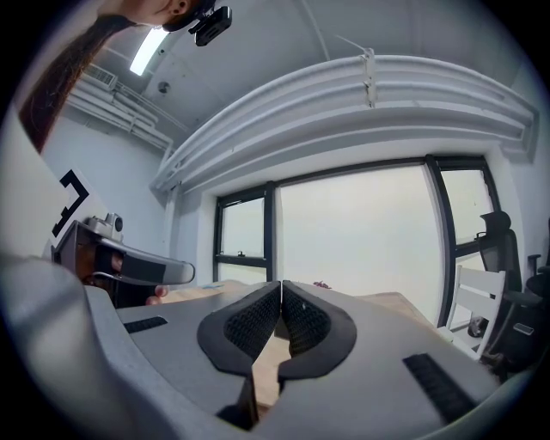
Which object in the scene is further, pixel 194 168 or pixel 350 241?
pixel 194 168

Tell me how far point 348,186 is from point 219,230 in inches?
66.80

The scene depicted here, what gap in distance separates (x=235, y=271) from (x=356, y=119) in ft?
6.609

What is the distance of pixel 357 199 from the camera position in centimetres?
107.0

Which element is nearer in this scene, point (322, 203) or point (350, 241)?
point (350, 241)

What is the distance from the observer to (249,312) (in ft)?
0.223

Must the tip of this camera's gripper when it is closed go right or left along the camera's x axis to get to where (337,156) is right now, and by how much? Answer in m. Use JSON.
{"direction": "right", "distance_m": 0.486}

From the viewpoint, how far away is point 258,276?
133.6cm

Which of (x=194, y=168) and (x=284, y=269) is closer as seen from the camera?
(x=284, y=269)

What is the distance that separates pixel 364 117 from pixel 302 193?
0.909 m

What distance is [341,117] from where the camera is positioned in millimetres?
828

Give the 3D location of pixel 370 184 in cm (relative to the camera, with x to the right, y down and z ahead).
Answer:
(83.2, -31.3, 103.3)

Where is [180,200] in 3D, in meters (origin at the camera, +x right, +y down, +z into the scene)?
(-1.746, -0.308, 1.918)

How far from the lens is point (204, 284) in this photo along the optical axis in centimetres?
145.2

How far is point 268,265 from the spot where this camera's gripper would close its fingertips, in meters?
1.221

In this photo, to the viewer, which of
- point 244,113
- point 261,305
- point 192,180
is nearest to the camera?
point 261,305

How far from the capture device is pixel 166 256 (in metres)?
1.554

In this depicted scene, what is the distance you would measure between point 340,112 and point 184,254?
7.961 feet

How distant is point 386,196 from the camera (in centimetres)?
95.3

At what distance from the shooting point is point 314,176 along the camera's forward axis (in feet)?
4.099

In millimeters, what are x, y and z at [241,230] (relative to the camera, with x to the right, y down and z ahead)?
(-486, 157, 1594)

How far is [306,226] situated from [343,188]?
20.14 inches

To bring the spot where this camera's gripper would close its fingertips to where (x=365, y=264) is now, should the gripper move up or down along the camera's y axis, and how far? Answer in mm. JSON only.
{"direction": "down", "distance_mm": 334}

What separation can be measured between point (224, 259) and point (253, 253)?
18.60 inches

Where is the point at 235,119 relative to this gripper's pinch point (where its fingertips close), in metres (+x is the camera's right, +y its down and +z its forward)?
(-0.337, -0.807, 0.706)

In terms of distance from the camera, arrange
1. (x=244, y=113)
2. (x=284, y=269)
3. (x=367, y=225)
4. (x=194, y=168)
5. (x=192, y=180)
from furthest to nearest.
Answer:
(x=192, y=180), (x=194, y=168), (x=284, y=269), (x=367, y=225), (x=244, y=113)

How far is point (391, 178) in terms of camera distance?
3.109 feet
